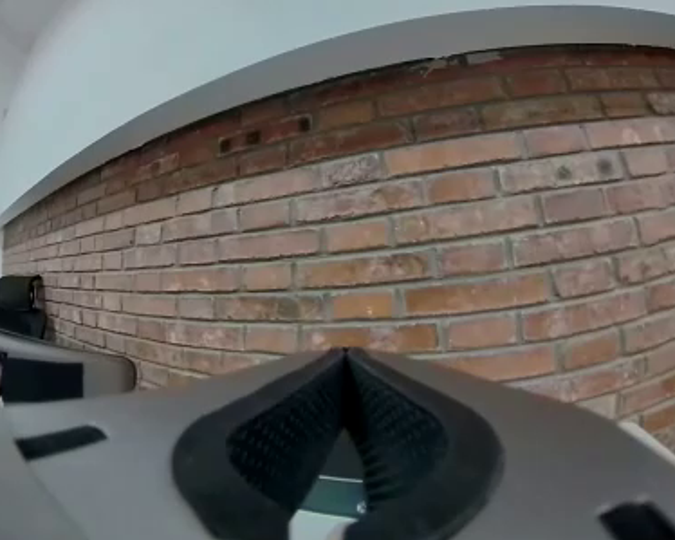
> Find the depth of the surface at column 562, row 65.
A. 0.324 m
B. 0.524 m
A
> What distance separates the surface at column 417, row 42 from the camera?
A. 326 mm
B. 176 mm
A
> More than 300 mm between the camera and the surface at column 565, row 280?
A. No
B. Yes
B
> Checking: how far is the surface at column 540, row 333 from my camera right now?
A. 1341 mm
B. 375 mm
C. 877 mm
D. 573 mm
B
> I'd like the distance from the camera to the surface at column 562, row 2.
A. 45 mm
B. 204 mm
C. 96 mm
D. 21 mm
B
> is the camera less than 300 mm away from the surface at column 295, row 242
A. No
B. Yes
A
